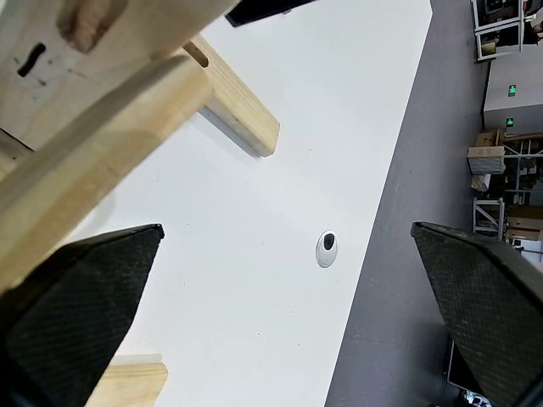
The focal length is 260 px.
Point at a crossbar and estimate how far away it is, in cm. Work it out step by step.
Position in the image: (94, 153)
Edges: (56, 134), (110, 190)
Span in pixels = sqrt((110 - 56)**2 + (190 - 134)**2) = 78 px
Physical span ~ 1.9 cm
Distance from the camera = focal length * physical span / span in pixels = 260 * 1.9 / 78 = 6.3 cm
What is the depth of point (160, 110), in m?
0.062
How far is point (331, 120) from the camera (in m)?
0.380
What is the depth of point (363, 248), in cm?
48.4
